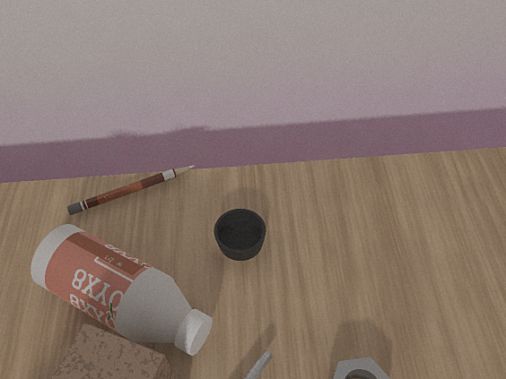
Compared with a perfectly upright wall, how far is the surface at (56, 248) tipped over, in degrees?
83°
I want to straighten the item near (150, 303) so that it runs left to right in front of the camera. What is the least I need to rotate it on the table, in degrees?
29°
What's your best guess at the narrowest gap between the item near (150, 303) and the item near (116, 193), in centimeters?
4.1 cm
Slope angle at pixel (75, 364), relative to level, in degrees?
0°
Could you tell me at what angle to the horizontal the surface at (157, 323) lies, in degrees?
44°
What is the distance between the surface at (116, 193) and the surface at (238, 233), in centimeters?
12.2 cm
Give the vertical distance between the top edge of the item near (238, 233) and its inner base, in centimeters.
1.4 cm
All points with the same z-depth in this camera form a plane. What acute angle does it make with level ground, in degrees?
37°
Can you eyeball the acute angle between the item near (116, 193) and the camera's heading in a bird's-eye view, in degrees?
68°
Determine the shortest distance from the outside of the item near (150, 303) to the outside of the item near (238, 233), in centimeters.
5.0 cm
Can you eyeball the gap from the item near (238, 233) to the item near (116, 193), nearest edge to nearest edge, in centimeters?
7.3 cm
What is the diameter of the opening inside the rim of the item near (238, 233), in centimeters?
3.9 cm
